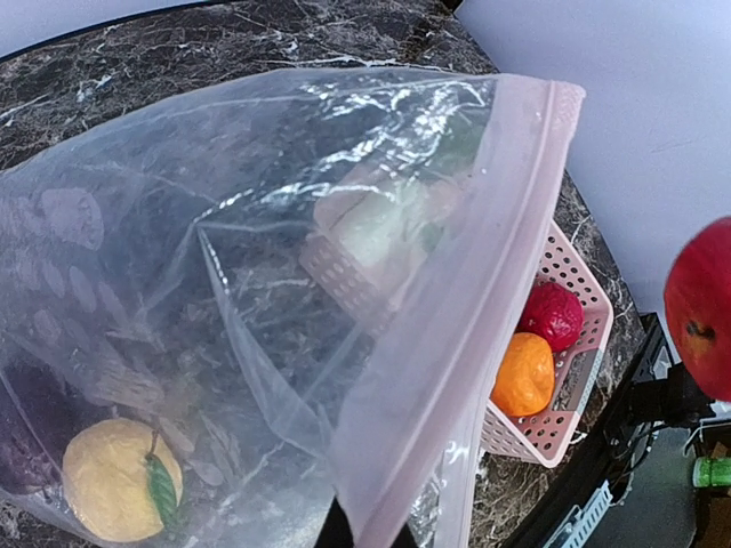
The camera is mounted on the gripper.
Query: What's the camera depth reading for the point at <575, 264> in mm? Reply in plain English.
Result: Around 375mm.
Query: Could you estimate how far the point at <192, 414> is from the camera in mm? Reply in plain English.
Result: It's about 250mm away.
Query: is the point at <119, 230> nearer to camera compared to the point at <45, 324>
Result: No.
Query: So how far away from us is the point at <218, 386> in this picture in mm? Reply in plain English.
Result: The point at <218, 386> sits about 264mm away.
Query: distance camera the point at <281, 400>
Give it in mm. Reply in plain English.
Result: 269mm, roughly.
Query: Report the depth value at the point at <79, 174>. Give it in mm. Reply in plain English.
Result: The depth is 266mm.
Query: how far between the point at <281, 400> and the point at <192, 414>
Give it in mm. Reply in plain English.
Result: It comes to 66mm.
